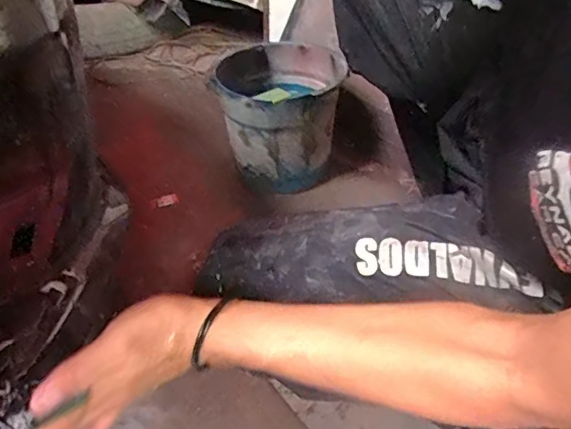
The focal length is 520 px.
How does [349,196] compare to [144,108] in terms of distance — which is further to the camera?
[144,108]

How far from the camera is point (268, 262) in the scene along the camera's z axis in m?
0.49

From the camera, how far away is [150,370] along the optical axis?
38.3 cm

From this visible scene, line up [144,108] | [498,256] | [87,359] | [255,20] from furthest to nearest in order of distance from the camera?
[255,20], [144,108], [498,256], [87,359]

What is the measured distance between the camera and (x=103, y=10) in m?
1.66

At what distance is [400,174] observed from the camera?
110.6 centimetres

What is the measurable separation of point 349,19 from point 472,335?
48.9cm

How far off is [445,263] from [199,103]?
1262mm

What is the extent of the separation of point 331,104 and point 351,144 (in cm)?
12.7

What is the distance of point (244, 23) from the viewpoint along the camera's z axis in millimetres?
1742

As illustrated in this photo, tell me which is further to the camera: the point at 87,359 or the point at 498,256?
the point at 498,256

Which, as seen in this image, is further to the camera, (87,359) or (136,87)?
(136,87)

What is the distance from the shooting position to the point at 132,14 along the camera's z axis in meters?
1.71

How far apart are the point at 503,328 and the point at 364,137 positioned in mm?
821

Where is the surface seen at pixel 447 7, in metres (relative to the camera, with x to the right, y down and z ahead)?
(0.184, -0.236, 0.598)

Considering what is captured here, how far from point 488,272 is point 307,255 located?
0.15 metres

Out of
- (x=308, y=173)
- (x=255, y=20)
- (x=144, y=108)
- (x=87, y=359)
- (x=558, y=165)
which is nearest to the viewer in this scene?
(x=558, y=165)

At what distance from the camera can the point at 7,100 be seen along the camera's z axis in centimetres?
39.9

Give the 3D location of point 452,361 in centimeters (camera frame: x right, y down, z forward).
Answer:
(10.7, 9.4, 33.5)

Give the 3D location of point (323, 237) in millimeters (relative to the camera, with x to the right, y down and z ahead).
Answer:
(35, 21, 485)

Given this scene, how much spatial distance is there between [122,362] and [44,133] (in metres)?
0.21

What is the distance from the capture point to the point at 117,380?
1.230 ft

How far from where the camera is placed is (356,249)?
18.13 inches
